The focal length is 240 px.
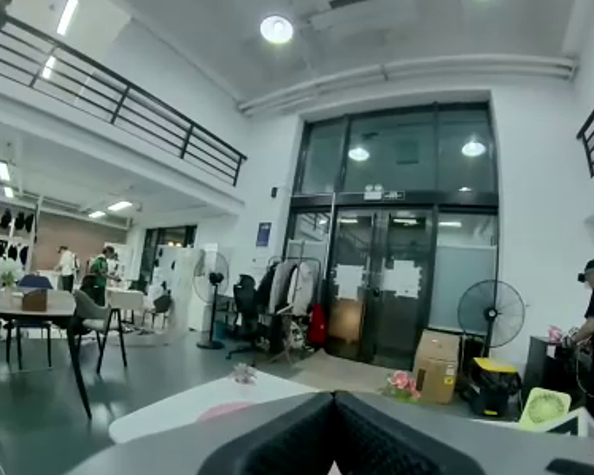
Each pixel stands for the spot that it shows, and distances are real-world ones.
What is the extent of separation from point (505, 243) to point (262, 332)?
12.269 ft

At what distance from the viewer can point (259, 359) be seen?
3.228m

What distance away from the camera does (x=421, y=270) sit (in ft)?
11.063

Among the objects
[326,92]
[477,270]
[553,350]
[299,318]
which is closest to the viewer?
[553,350]

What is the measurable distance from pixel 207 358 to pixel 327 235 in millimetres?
2825

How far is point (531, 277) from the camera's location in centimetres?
228.8

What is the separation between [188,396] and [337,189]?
430.2 centimetres

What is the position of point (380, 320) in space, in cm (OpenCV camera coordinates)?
(132.1, 131.2, 352.8)

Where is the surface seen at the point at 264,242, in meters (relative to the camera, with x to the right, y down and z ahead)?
(-0.638, 0.087, 4.750)

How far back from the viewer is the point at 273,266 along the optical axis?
420.1cm

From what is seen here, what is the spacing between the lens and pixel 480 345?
8.370ft

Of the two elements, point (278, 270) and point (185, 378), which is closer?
point (185, 378)

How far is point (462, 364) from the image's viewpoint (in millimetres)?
2603

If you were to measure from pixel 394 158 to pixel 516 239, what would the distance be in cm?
248.6

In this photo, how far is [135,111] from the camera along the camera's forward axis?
346.4 centimetres

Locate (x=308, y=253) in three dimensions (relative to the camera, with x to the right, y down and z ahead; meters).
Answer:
(0.219, 0.294, 4.507)

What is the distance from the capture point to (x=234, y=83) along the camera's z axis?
5185mm

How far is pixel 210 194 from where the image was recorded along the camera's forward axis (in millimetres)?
4720

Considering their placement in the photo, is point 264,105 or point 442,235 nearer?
point 442,235

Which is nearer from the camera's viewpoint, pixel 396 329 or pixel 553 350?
pixel 553 350

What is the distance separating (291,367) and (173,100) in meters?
5.029

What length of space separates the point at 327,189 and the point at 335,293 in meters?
2.016

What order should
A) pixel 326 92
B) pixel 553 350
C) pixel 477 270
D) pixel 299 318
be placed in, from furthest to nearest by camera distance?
pixel 326 92
pixel 299 318
pixel 477 270
pixel 553 350
